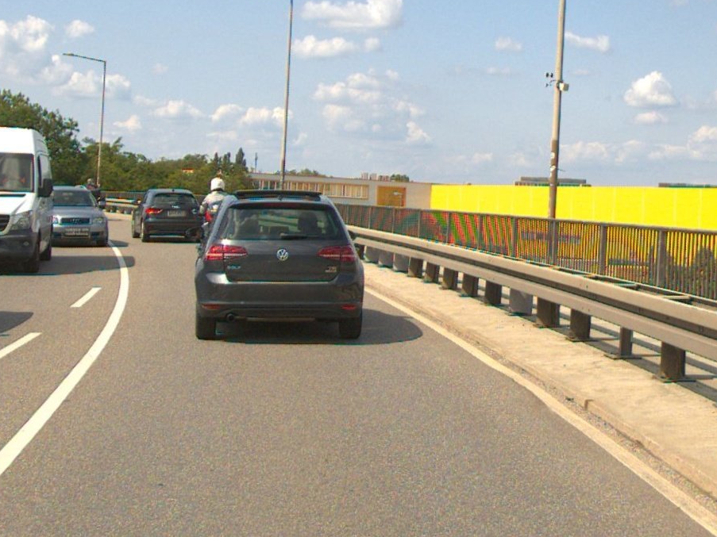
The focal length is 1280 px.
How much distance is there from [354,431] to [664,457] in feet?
6.45

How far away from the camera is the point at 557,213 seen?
24165 mm

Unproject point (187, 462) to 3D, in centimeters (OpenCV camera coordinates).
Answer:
(-95, 102, 720)

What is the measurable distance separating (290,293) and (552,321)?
10.3 feet

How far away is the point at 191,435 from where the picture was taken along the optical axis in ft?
26.1

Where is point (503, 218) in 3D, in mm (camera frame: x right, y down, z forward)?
(2975, -980, 26159)

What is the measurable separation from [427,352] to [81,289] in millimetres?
8415

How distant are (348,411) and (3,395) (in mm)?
2641

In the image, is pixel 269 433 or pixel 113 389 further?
pixel 113 389

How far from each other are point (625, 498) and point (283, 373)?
467 cm

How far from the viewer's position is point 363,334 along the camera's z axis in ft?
41.4

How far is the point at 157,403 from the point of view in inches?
364

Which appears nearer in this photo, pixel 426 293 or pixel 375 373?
pixel 375 373

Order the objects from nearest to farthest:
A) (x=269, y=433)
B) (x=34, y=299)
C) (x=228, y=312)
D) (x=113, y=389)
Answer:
1. (x=269, y=433)
2. (x=113, y=389)
3. (x=228, y=312)
4. (x=34, y=299)

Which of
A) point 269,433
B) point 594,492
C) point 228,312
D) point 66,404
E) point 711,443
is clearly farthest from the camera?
point 228,312

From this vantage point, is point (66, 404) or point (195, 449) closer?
point (195, 449)

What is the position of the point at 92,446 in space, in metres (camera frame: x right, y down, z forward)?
(-1.56, 1.00, 7.64)

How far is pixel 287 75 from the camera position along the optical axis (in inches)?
1923

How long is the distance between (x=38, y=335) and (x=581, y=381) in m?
6.13

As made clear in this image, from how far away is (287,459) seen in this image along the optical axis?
7.26 meters

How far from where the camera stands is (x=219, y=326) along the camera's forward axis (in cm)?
1251

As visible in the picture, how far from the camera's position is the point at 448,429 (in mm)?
8292

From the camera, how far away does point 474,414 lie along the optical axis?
349 inches
